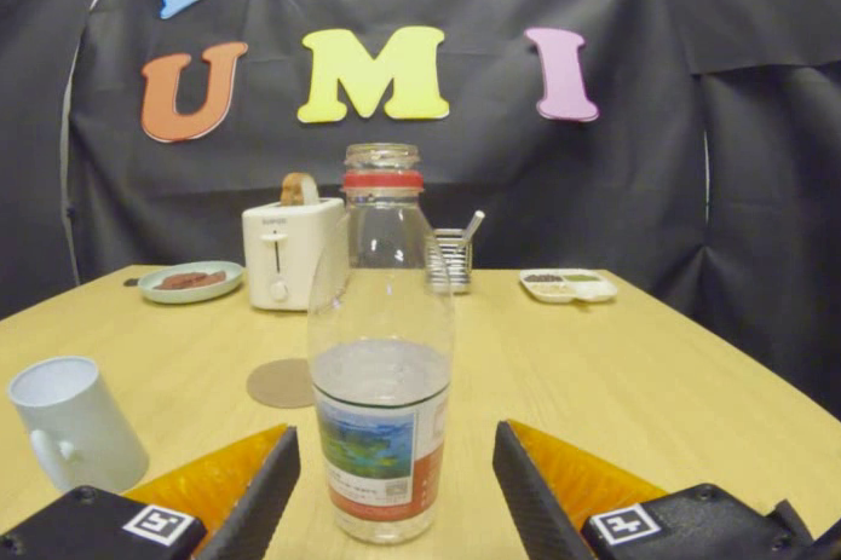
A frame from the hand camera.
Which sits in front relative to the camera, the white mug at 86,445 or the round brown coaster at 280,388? white mug
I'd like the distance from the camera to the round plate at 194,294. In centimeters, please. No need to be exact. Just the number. 59
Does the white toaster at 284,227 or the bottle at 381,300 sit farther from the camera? white toaster
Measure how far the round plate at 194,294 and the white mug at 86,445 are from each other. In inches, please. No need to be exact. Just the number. 18
